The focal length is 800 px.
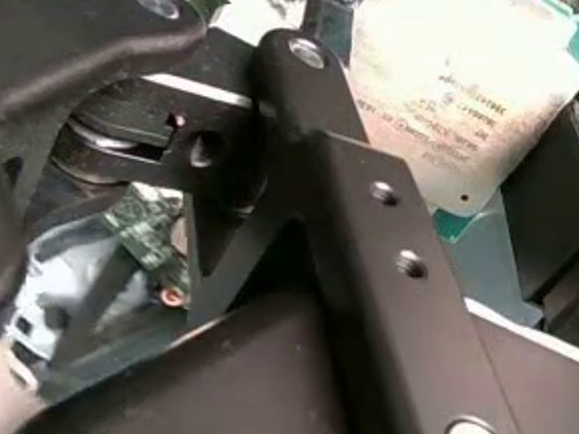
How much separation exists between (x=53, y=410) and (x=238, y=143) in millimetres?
55

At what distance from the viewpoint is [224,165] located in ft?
0.375

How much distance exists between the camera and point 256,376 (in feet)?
0.234

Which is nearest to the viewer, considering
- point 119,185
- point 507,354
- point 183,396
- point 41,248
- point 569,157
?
point 183,396

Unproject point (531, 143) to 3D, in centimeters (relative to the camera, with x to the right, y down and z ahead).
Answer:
(4.7, -1.4, 15.2)

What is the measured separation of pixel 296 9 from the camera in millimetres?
251

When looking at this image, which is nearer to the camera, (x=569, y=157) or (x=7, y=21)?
(x=7, y=21)

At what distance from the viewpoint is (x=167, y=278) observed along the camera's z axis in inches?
12.27

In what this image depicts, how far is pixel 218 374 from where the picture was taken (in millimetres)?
70

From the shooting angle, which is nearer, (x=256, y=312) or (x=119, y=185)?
(x=256, y=312)

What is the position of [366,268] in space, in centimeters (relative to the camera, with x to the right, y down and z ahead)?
(0.8, 0.5, 7.7)

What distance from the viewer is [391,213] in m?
0.087

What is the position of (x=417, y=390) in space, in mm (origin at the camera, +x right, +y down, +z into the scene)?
(11, 15, 67)

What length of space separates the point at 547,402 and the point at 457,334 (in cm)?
1.7

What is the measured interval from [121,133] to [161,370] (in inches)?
1.90

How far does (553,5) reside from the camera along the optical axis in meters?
0.137

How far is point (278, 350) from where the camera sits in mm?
75

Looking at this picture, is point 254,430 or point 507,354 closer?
point 254,430

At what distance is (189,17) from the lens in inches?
4.33

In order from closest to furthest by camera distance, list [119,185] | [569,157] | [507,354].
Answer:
[507,354] < [119,185] < [569,157]

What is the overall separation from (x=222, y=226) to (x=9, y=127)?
39mm

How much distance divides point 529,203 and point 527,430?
0.248 ft
